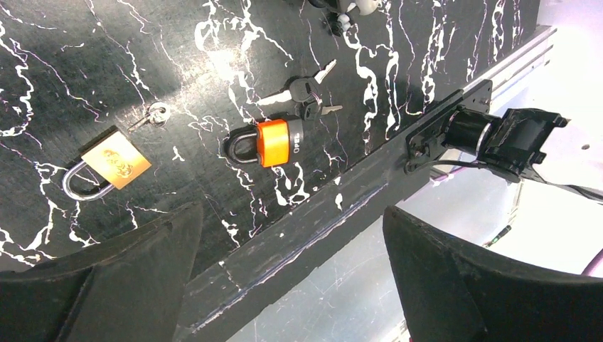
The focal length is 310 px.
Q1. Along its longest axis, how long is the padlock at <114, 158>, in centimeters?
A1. 5.9 centimeters

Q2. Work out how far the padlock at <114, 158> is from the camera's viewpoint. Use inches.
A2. 8.8 inches

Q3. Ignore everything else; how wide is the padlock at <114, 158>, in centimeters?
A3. 3.3 centimeters

